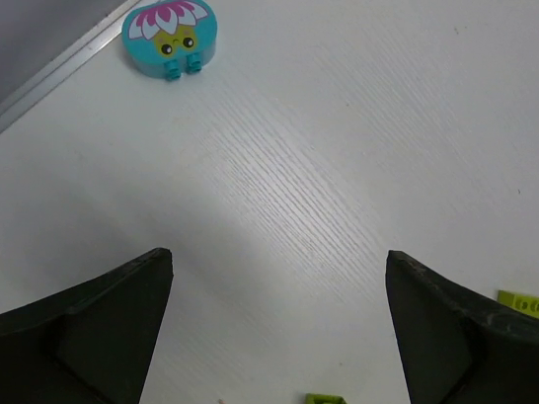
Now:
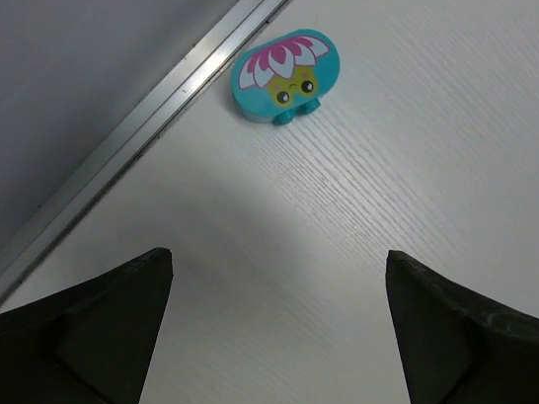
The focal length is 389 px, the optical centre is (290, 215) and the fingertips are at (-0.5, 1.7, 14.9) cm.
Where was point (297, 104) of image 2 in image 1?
[180, 57]
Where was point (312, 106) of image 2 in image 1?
[193, 60]
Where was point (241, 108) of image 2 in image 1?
[131, 56]
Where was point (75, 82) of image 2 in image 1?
out of view
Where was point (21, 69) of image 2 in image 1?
out of view
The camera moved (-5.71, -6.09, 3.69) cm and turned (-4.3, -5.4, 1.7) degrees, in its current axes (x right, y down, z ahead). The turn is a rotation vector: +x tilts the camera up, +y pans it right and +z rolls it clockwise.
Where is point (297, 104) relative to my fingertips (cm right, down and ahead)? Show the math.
Same point in image 1: (180, 57)
Lens distortion: small
With the camera's turn undone = (180, 57) rotated by (4.3, 5.4, -1.7) degrees = (211, 29)
Parallax in x = 211 − 297 = -86 px
Pixels from centre = 211 − 290 = -79 px
Depth = (focal length × move right − pixels from centre × move ahead) ÷ parallax = (389 × (-5.71) − (-79) × 3.69) ÷ (-86) = (-2221.19 − (-291.51)) ÷ (-86) = -1929.68 ÷ (-86) = 22.4 cm
Right of the camera = (x − centre x) × depth ÷ focal length = (297 − 290) × 22.4 ÷ 389 = 0.4 cm
Down from the camera = (y − centre y) × depth ÷ focal length = (104 − 215) × 22.4 ÷ 389 = -6.4 cm
Offset = (right, down, depth) − fingertips = (0.4, -6.4, 22.4) − (-0.5, 1.7, 14.9) = (0.9, -8.1, 7.5) cm
Is that point where the fingertips would close? no
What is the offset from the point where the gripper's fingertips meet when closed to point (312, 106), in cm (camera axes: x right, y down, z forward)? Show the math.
Same point in image 1: (193, 60)
Lens distortion: small
With the camera's turn undone = (193, 60) rotated by (4.3, 5.4, -1.7) degrees = (224, 31)
Parallax in x = 224 − 312 = -88 px
Pixels from centre = 224 − 290 = -66 px
Depth = (focal length × move right − pixels from centre × move ahead) ÷ parallax = (389 × (-5.71) − (-66) × 3.69) ÷ (-88) = (-2221.19 − (-243.54)) ÷ (-88) = -1977.65 ÷ (-88) = 22.5 cm
Right of the camera = (x − centre x) × depth ÷ focal length = (312 − 290) × 22.5 ÷ 389 = 1.3 cm
Down from the camera = (y − centre y) × depth ÷ focal length = (106 − 215) × 22.5 ÷ 389 = -6.3 cm
Offset = (right, down, depth) − fingertips = (1.3, -6.3, 22.5) − (-0.5, 1.7, 14.9) = (1.8, -8.0, 7.6) cm
Is that point where the fingertips would close? no
